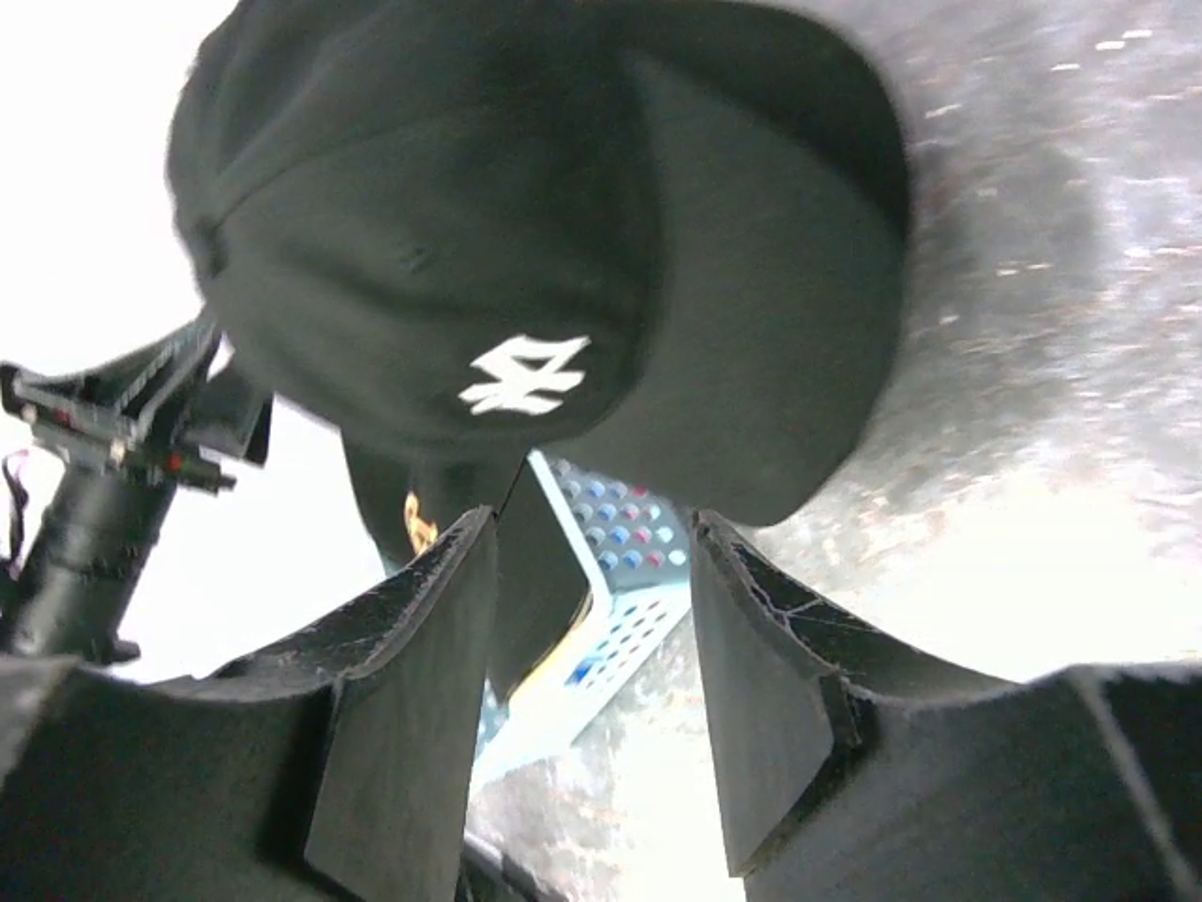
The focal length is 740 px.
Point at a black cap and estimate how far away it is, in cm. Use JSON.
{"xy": [485, 226], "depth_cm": 20.5}
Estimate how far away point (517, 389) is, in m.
0.235
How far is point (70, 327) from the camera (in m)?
0.713
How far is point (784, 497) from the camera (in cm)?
26.1
